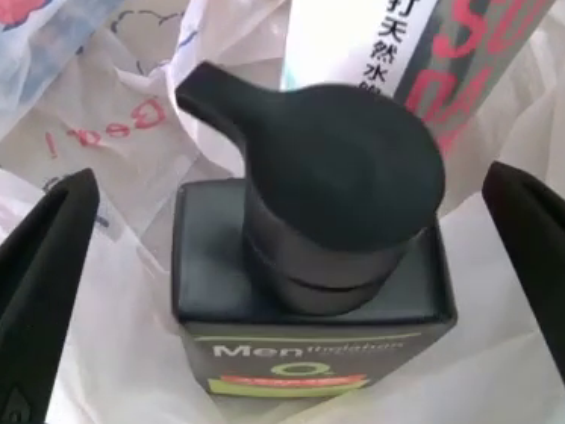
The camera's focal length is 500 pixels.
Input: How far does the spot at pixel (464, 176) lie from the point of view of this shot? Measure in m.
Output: Close to 0.208 meters.
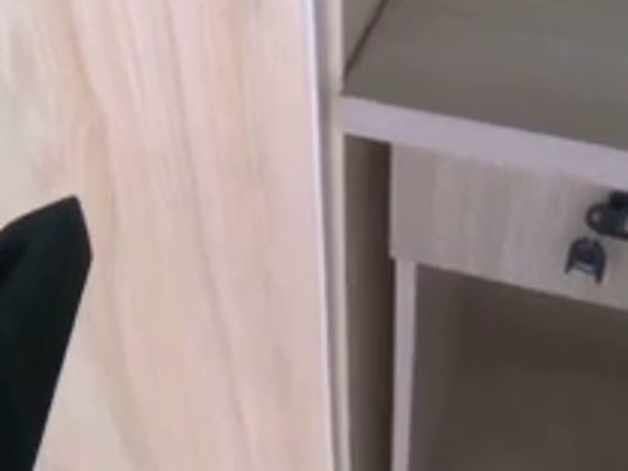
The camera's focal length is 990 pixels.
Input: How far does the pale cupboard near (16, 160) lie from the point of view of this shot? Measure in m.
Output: Close to 0.714 meters.
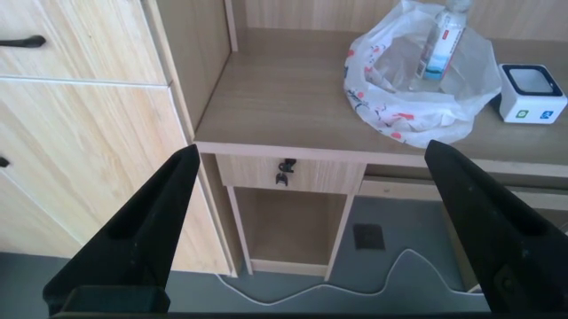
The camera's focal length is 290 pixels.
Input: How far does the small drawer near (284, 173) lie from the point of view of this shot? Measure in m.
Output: Close to 0.574 meters.
